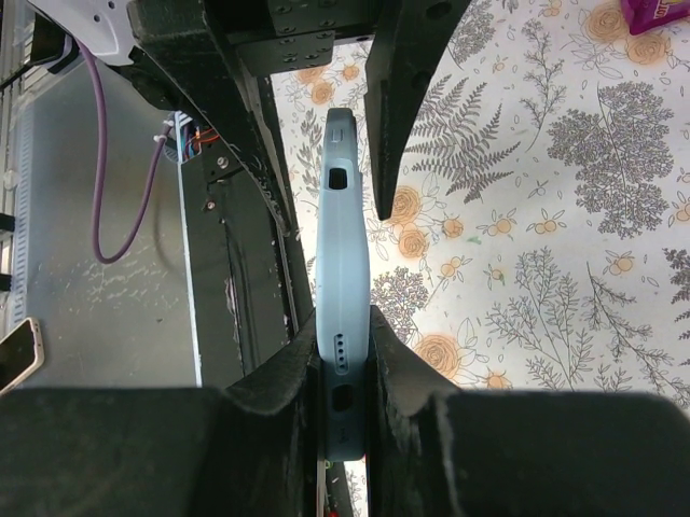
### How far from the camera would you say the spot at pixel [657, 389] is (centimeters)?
The depth is 30 centimeters.

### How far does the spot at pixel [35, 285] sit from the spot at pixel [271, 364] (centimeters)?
About 73 centimeters, straight-line.

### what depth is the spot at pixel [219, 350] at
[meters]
It's roughly 0.46 meters from the lens.

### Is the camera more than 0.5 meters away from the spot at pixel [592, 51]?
no

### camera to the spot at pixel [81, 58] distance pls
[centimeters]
It's about 73 centimeters away.

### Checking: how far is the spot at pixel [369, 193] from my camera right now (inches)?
Approximately 17 inches.

